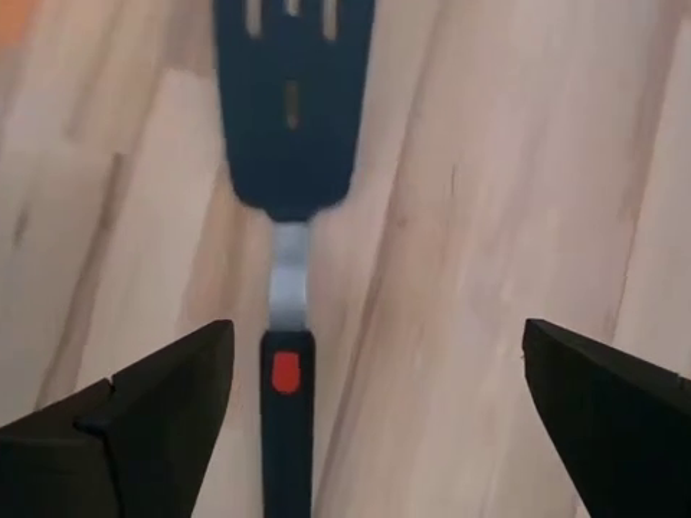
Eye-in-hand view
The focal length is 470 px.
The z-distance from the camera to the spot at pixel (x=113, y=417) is 6.2 cm.
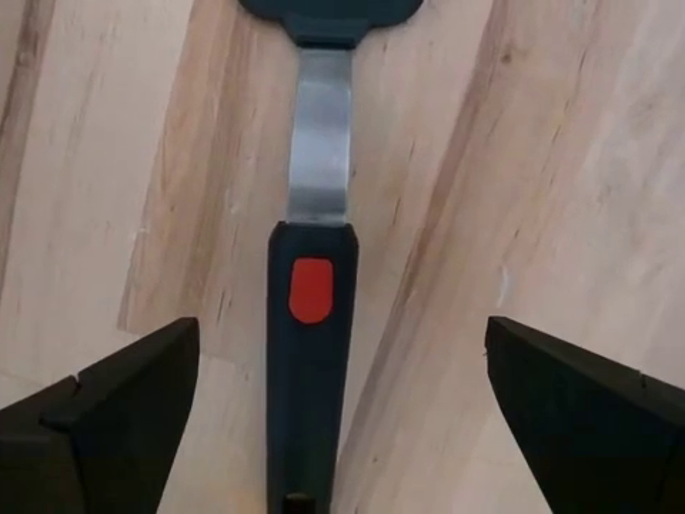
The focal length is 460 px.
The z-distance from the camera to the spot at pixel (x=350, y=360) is 16.5 cm.
